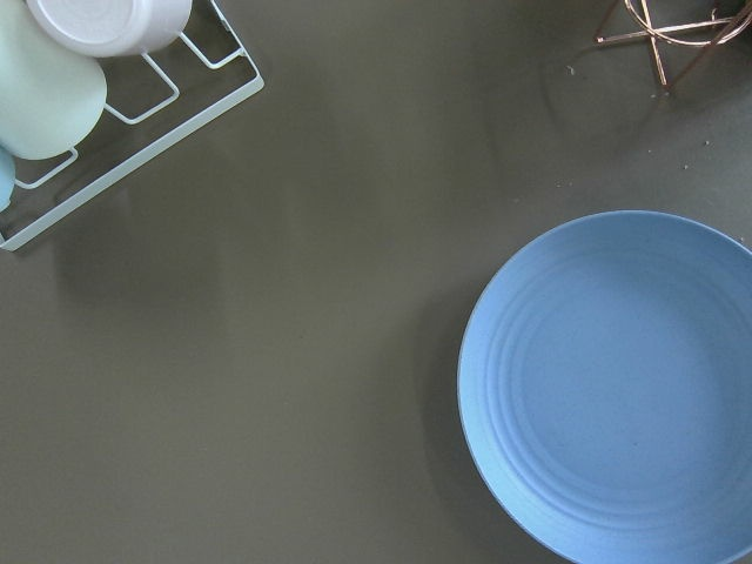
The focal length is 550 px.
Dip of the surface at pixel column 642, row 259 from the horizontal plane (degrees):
26
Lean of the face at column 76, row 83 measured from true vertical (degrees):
17
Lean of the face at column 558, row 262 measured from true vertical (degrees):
54
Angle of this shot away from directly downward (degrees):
8
